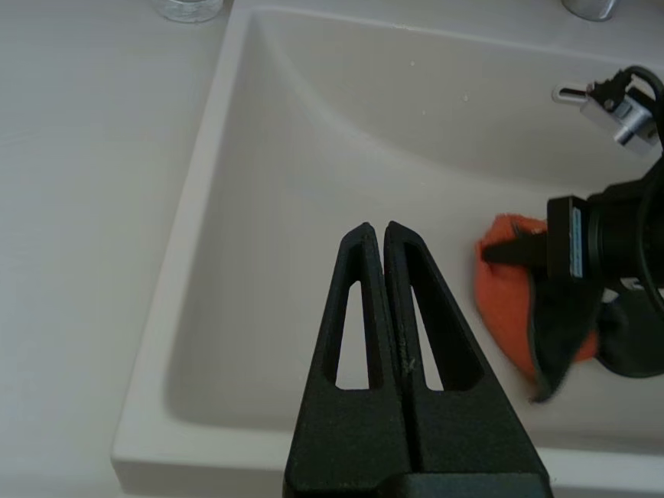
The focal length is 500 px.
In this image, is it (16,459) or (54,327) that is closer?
(16,459)

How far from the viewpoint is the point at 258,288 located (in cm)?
34.3

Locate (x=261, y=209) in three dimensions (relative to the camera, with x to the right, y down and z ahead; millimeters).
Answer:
(-52, -28, 366)

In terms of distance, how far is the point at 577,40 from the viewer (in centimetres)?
42.4

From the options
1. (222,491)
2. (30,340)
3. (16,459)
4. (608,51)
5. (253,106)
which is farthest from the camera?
(608,51)

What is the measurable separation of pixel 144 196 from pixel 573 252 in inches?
11.73

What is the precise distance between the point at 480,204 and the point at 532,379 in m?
0.17

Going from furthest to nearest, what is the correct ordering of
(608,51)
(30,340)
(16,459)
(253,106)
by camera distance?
1. (608,51)
2. (253,106)
3. (30,340)
4. (16,459)

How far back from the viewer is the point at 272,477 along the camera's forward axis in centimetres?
20.6

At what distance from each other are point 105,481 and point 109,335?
8.5 centimetres

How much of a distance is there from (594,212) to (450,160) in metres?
0.18

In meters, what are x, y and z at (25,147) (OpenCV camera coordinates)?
(-0.231, -0.076, 0.373)

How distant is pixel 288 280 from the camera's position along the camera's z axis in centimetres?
36.5

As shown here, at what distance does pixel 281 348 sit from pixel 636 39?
1.335 feet

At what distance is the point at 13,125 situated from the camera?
1.256 ft

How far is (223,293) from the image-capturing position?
298 millimetres

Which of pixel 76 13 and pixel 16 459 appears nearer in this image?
pixel 16 459

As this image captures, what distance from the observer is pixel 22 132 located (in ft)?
1.25

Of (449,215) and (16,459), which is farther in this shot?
(449,215)

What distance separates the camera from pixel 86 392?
28.6cm

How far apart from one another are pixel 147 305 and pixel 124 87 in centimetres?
20.5

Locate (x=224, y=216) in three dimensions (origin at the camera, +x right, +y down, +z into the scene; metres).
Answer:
(-0.065, -0.019, 0.301)

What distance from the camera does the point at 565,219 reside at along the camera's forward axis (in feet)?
1.04
